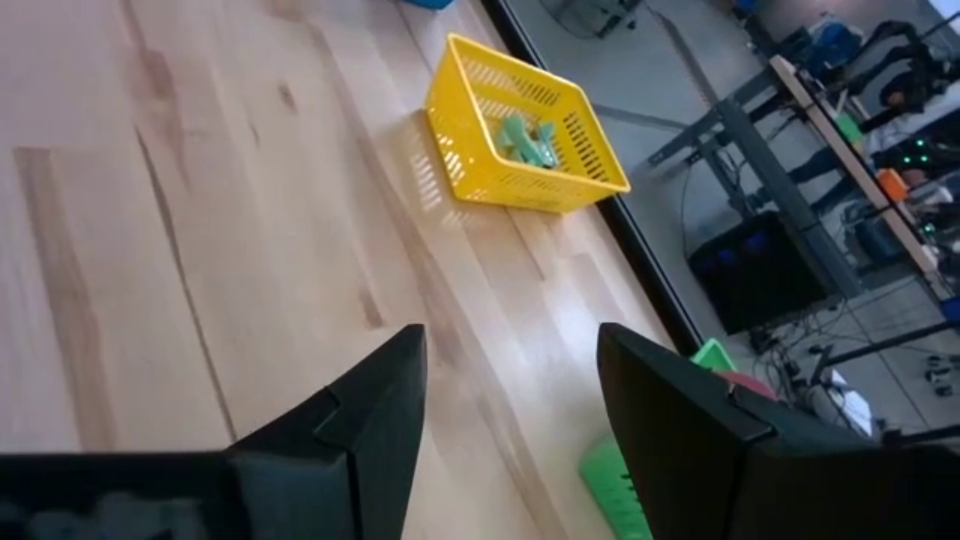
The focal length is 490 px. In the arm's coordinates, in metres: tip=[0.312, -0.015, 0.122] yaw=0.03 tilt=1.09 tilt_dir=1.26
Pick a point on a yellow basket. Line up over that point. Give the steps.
Yellow basket: at (488, 87)
Spot straight below the gripper: (319, 475)
Offset right in the picture ≈ 0.068 m
Offset up in the picture ≈ 0.294 m
Picture right, in the arm's axes = (cos(yaw), sin(yaw)) = (cos(0.03), sin(0.03)) = (1.000, 0.030)
Picture up, in the arm's axes = (-sin(yaw), cos(yaw)) = (-0.030, 1.000)
Move = offset right · picture right + offset up · picture up = 0.068 · (1.000, 0.030) + 0.294 · (-0.030, 1.000) = (0.059, 0.296) m
Target = tip + move = (0.312, -0.015) + (0.059, 0.296) = (0.371, 0.281) m
Distance to move = √(0.059² + 0.296²) = 0.302 m
Lined up already (within 0.02 m)? 0.302 ≥ 0.02, so no
